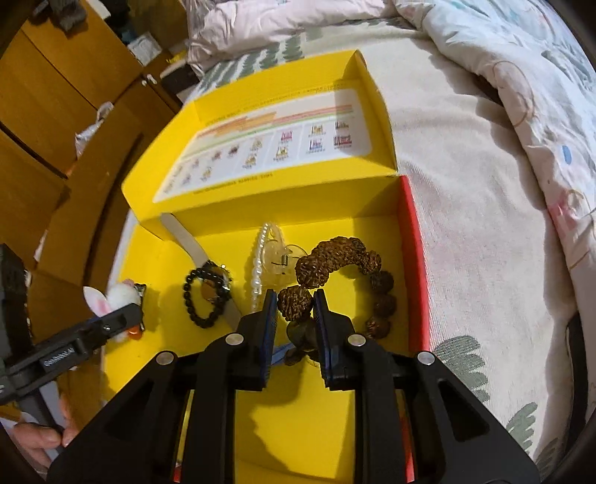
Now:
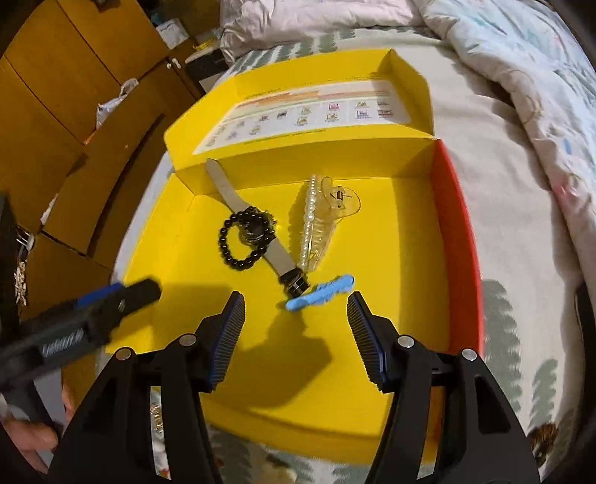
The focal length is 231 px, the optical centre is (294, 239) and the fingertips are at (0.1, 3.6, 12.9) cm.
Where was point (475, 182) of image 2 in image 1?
[455, 213]
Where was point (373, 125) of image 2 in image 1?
[325, 162]
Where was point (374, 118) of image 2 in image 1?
[328, 150]
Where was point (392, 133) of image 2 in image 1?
[345, 173]
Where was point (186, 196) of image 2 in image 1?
[155, 242]
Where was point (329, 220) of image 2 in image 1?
[277, 288]
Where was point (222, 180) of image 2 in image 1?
[180, 232]
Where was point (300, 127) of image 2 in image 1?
[247, 170]
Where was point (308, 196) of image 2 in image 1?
[257, 256]
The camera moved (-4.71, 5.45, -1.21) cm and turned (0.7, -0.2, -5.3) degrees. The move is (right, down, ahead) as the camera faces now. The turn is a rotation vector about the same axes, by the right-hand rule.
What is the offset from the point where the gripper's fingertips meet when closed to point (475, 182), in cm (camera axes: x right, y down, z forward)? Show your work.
Same point in image 1: (455, 213)
Lens distortion: too large to triangulate
Depth by eye ~ 19.0 cm
Right of the camera ~ 19.9 cm
Down from the camera ~ -6.2 cm
From the fingertips = (right, down, depth) - fingertips = (19.9, -6.2, 19.0) - (0.1, 3.6, 12.9) = (19.8, -9.8, 6.1) cm
Between the fingers? no
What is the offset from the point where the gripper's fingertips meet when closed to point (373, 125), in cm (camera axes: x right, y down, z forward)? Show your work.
Same point in image 1: (325, 162)
Lens distortion: too large to triangulate
Depth by eye ~ 20.6 cm
Right of the camera ~ 8.1 cm
Down from the camera ~ -11.7 cm
From the fingertips = (right, down, depth) - fingertips = (8.1, -11.7, 20.6) - (0.1, 3.6, 12.9) = (8.0, -15.3, 7.7) cm
Between the fingers? no
